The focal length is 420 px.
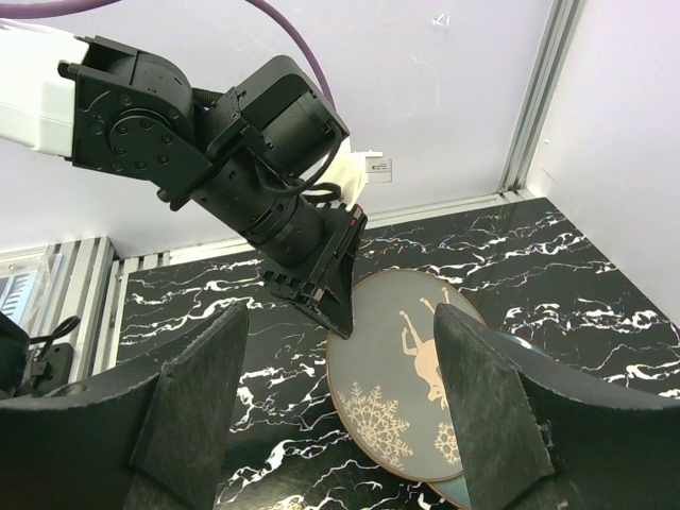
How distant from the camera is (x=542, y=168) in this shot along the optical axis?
73.1cm

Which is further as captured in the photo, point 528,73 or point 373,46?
point 528,73

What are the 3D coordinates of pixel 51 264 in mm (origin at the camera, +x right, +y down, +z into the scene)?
(-446, 7, 627)

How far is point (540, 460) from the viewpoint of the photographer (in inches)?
2.73

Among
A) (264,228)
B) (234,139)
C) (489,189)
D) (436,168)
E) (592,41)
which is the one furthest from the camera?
(489,189)

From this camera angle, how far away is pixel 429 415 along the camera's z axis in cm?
41.0

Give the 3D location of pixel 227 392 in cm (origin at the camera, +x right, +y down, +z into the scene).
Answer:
(-3.5, 4.0, 12.6)

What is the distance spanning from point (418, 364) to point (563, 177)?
0.457m

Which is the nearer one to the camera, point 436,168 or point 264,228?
point 264,228

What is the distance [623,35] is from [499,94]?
177 millimetres

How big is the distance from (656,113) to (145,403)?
2.083 ft

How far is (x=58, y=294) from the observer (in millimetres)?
583

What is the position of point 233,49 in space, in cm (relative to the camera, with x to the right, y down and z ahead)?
(-14.3, -27.0, 53.1)

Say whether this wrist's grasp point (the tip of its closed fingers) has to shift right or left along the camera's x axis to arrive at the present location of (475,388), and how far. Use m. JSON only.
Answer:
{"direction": "right", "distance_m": 0.034}

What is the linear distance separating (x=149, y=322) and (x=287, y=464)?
0.885ft

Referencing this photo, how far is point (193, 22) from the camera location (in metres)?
0.500

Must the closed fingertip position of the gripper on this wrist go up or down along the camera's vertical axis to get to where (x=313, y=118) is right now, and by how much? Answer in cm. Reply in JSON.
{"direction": "up", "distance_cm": 11.2}

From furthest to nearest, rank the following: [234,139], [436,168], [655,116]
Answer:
[436,168] > [655,116] > [234,139]

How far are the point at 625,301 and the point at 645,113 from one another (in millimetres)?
246

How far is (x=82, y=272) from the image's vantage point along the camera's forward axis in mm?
614

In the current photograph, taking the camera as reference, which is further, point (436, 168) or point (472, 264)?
point (436, 168)

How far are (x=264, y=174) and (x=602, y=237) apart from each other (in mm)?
562

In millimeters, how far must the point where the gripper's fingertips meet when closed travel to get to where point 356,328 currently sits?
278

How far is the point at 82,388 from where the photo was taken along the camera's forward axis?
0.252ft

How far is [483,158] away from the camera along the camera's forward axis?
750 mm

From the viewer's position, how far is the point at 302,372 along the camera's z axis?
49.5 centimetres

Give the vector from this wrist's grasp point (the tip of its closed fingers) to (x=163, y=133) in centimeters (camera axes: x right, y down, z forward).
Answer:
(-10.3, -9.2, 9.0)
